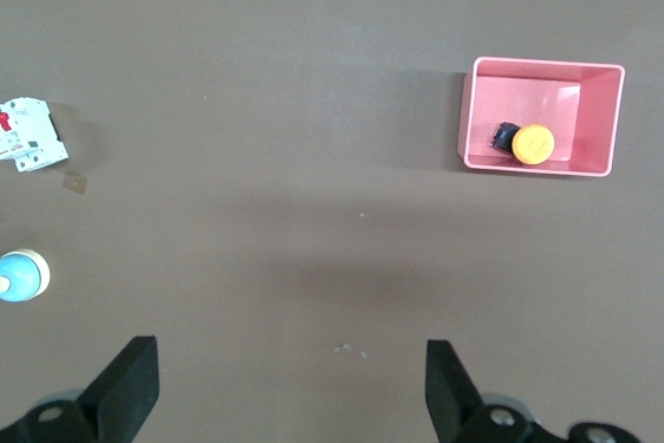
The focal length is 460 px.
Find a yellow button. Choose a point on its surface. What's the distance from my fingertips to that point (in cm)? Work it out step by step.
Where the fingertips would meet: pixel (296, 351), depth ≈ 16.4 cm
Yellow button: pixel (532, 141), depth ≈ 43.8 cm
Forward = object depth − fingertip depth = 43.8 − 16.4 = 27.4 cm
Right of the fingertips ≈ 20.9 cm
Down from the fingertips ≈ -10.2 cm
Distance = √(forward² + right² + down²) = √(27.4² + 20.9² + (-10.2)²) = 35.9 cm
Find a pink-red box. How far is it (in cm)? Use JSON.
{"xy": [568, 97], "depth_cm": 50.5}
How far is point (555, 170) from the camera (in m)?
0.456
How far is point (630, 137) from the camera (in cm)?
50.8
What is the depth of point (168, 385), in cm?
58.4
